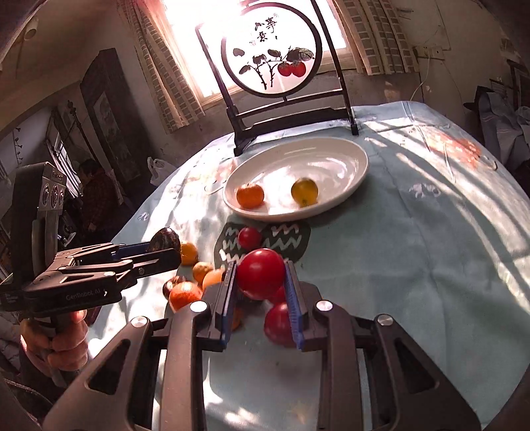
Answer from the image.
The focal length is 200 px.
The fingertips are 8.3 cm off the table.
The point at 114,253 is 11.3 cm above the table.
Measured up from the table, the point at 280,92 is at 13.1 cm.
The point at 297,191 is 3.3 cm above the table.
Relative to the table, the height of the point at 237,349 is 0.0 cm.
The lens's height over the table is 18.6 cm.
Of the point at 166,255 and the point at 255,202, the point at 166,255 is higher.
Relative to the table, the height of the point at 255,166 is 1.6 cm.
